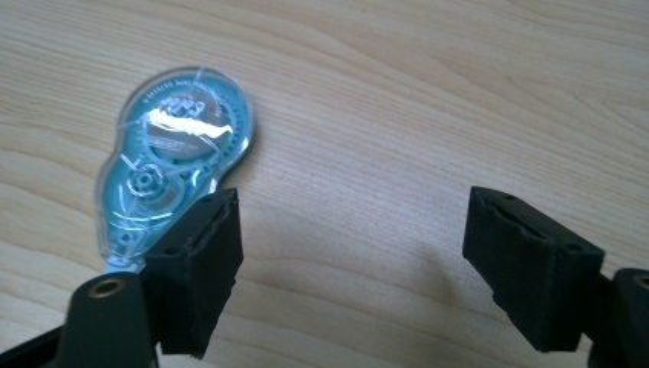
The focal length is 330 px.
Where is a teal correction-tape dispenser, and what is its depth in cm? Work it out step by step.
Position in the image: (185, 126)
Edges: (97, 221), (233, 80)
Apparent size = sqrt((233 - 97)^2 + (221 - 80)^2) = 196 px
Physical size: about 7.2 cm
Depth = focal length * physical size / apparent size = 330 * 7.2 / 196 = 12.1 cm
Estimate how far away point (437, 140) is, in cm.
14.1
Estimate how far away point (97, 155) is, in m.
0.136
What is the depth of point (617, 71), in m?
0.158
